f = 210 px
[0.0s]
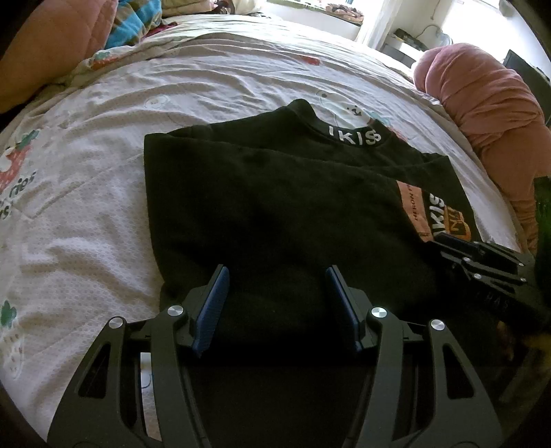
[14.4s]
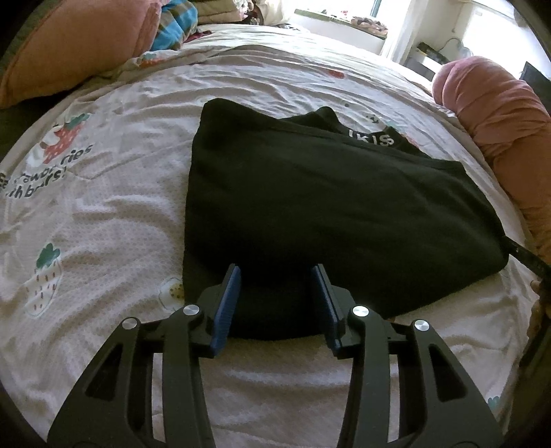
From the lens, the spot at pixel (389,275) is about 5.3 in away.
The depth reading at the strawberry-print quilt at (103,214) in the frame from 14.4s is 5.7 in.
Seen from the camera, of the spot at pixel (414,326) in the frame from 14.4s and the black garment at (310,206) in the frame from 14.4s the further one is the black garment at (310,206) in the frame from 14.4s.
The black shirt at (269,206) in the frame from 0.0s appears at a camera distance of 5.3 in.
